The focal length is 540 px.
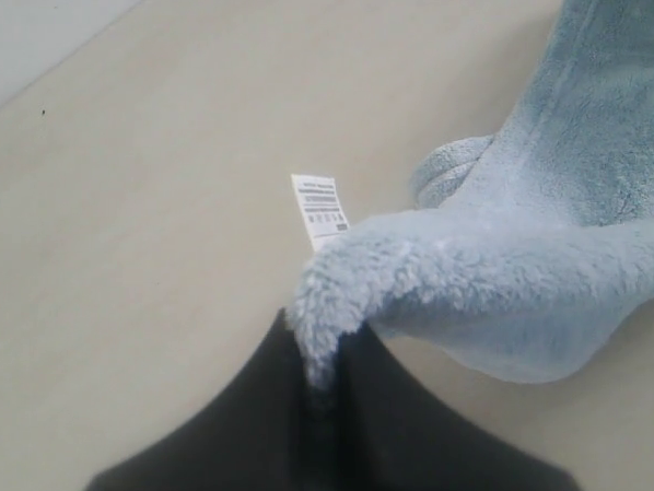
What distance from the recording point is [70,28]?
511 mm

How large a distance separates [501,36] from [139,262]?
1.081 feet

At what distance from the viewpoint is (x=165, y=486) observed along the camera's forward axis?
53 millimetres

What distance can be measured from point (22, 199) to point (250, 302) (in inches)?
11.04

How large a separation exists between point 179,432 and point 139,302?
37.5cm

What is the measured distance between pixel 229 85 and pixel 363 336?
0.418 m

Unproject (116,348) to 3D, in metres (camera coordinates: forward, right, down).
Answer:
(0.412, -0.160, 0.078)

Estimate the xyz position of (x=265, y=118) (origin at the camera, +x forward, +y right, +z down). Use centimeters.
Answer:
(44.7, -5.2, -10.6)

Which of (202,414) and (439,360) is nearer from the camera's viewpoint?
(202,414)

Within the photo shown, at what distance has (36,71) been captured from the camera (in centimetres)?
52.6

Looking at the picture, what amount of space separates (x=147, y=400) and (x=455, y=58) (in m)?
0.337

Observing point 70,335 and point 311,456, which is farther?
point 70,335

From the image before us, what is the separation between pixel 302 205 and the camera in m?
0.402

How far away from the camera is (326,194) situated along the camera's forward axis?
1.308 feet

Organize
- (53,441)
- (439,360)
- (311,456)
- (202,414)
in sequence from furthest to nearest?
1. (53,441)
2. (439,360)
3. (311,456)
4. (202,414)

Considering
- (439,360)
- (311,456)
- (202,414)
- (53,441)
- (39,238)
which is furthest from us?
(39,238)

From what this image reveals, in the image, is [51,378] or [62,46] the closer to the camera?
[51,378]

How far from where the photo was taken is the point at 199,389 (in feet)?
1.232

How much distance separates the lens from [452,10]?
423mm

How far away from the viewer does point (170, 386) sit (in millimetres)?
384

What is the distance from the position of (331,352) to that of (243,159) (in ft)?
1.171

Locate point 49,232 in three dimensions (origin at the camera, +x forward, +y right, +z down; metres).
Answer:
(0.483, -0.249, -0.012)

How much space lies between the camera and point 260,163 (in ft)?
1.413
